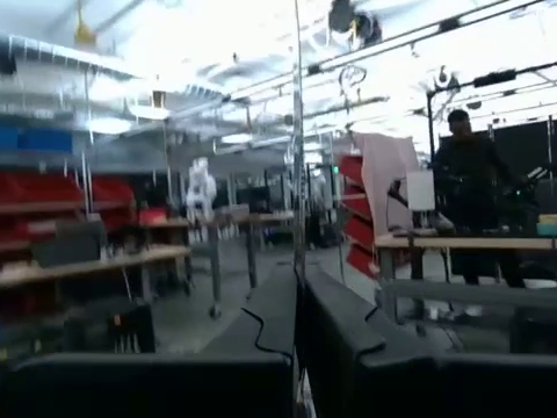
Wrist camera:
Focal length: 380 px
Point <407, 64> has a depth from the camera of 4.6 metres.
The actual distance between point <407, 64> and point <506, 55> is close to 1.0 metres.
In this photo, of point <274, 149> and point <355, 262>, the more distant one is point <274, 149>.
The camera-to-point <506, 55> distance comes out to 4.0 metres.
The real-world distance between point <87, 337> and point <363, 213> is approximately 2.5 metres.
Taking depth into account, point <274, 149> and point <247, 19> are 1.9 metres apart.
